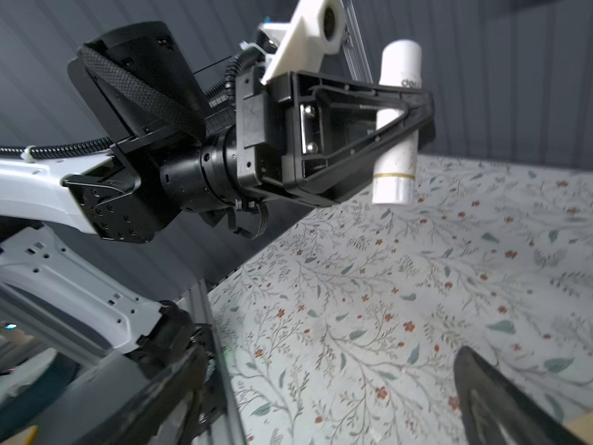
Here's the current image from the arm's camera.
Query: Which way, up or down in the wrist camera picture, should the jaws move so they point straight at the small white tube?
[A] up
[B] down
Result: [A] up
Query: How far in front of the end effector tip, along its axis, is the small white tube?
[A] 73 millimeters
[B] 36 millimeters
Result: [A] 73 millimeters
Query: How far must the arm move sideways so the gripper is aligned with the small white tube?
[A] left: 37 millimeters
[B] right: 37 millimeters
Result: [B] right: 37 millimeters
